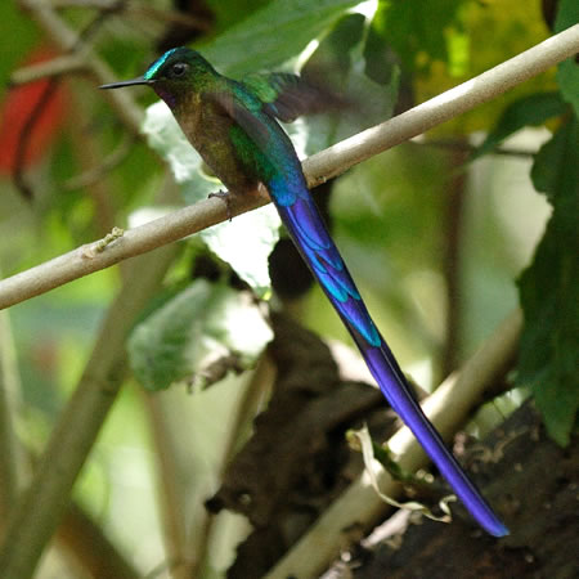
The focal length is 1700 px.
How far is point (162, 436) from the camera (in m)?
0.695
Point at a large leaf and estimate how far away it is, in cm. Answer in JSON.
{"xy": [197, 187], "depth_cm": 51.0}
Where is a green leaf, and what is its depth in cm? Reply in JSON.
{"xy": [196, 335], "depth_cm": 56.3}
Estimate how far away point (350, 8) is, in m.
0.505
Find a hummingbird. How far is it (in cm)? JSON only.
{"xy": [278, 170], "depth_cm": 48.5}
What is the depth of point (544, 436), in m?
0.504
